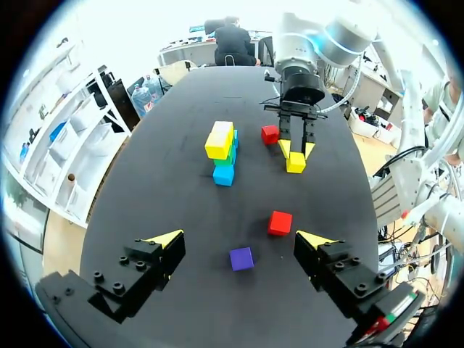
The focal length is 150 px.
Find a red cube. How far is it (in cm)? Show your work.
Pixel: (270, 134)
Opposite edges: (268, 125), (271, 144)
Span in pixels = sqrt((271 - 268)^2 + (144 - 125)^2) = 19 px
Real span ≈ 4.3 cm
Depth = focal length * real span / span in pixels = 150 * 4.3 / 19 = 33.9 cm
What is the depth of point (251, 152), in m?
0.33
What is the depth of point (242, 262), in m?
0.19
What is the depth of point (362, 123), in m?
1.29
